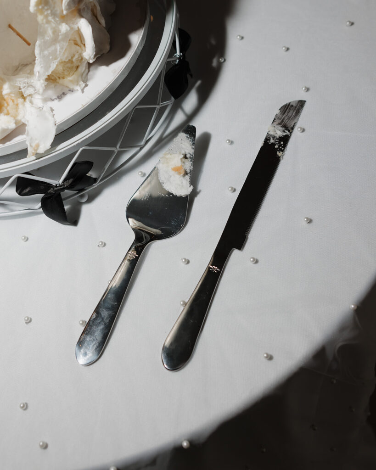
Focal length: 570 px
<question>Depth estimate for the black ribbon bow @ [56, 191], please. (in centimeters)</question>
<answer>55.3 centimeters or so.</answer>
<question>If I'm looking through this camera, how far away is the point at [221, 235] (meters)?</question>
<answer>It's roughly 0.558 meters from the lens.</answer>
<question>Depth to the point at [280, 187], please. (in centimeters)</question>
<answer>Looks like 57.9 centimeters.</answer>
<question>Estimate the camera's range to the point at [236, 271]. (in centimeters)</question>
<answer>Somewhere near 54.5 centimeters.</answer>
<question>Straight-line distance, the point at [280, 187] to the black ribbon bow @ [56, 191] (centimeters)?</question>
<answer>Somewhere around 22.5 centimeters.</answer>
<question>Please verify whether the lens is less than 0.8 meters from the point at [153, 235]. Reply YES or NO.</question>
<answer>YES</answer>
